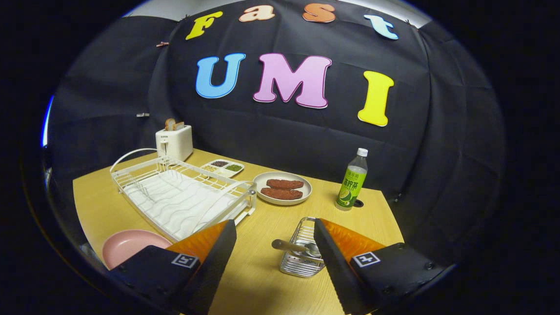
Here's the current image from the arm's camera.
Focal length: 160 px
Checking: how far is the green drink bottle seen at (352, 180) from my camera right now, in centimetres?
39.9 centimetres.
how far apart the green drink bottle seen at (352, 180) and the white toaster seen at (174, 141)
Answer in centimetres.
62.1 centimetres.
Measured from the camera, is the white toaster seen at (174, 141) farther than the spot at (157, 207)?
Yes.
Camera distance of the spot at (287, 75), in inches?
24.0 inches.
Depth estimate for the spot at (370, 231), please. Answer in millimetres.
325 millimetres.
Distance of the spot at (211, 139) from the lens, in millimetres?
780 millimetres.
